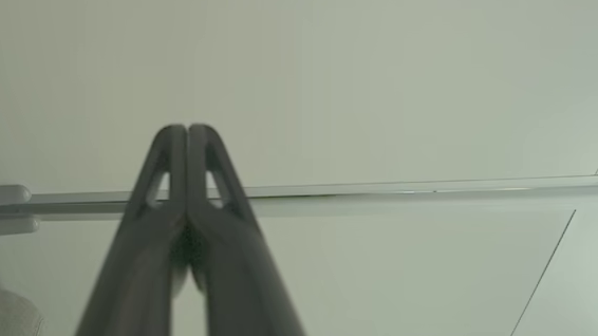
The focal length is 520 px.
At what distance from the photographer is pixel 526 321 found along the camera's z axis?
4.040 feet

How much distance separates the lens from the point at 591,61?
0.82 m

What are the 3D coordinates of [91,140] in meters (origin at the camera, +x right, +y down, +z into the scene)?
(-0.318, -0.040, 0.753)

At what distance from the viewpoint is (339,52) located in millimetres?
730

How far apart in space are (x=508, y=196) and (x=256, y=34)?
1.791 ft

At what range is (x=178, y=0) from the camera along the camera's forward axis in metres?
0.63

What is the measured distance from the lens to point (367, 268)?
1.04 metres

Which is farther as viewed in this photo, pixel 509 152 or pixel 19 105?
pixel 509 152

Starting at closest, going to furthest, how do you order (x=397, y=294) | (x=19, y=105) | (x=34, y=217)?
1. (x=19, y=105)
2. (x=34, y=217)
3. (x=397, y=294)

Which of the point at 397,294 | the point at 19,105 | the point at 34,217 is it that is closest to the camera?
the point at 19,105

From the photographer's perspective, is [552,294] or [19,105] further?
[552,294]

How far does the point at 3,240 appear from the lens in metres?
0.87

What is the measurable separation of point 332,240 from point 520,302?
17.86 inches

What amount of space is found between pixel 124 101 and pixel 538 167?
69.1 cm

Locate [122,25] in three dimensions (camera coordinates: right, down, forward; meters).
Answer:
(-0.232, -0.187, 0.639)

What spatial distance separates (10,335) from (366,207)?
58.9cm

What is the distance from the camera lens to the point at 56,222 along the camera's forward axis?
85.9cm

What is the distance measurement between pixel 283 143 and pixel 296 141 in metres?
0.02

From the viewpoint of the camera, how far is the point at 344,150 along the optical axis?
2.797 ft

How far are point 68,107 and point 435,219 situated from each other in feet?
2.15

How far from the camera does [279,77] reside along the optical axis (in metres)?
0.74

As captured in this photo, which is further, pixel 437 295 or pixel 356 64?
pixel 437 295

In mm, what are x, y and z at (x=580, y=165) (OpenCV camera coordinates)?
(465, -9, 959)
